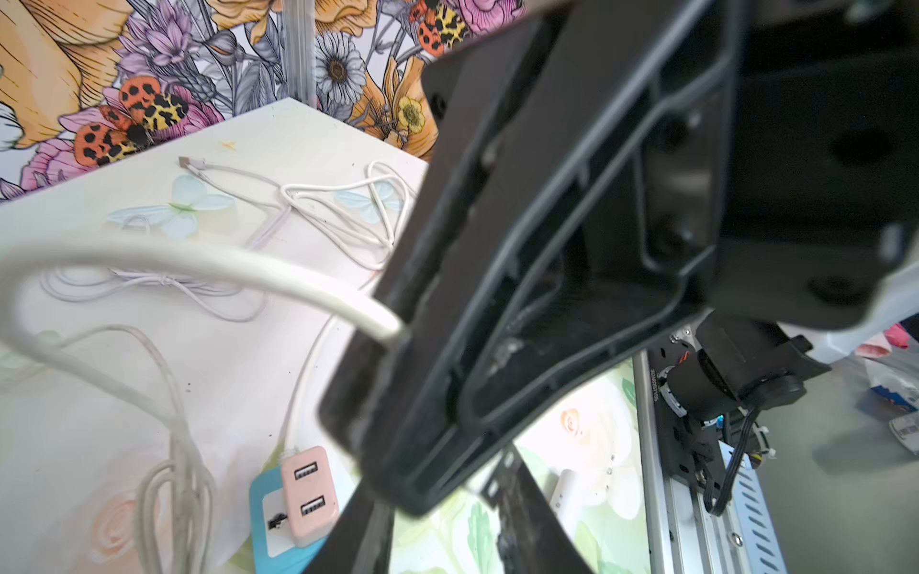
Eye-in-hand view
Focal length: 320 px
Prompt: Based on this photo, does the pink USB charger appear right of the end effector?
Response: No

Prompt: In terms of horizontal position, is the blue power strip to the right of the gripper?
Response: No

